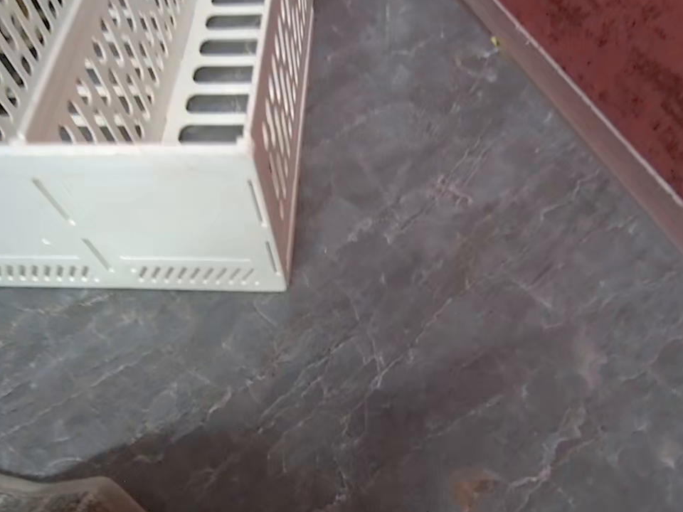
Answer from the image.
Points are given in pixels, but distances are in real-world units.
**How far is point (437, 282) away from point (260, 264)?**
roughly 85 mm

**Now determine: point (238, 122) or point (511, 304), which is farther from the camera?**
point (238, 122)

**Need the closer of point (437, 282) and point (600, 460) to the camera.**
point (600, 460)

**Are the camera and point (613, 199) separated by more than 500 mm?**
no

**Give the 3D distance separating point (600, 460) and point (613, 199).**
roughly 128 mm

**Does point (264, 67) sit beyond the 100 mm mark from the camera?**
yes

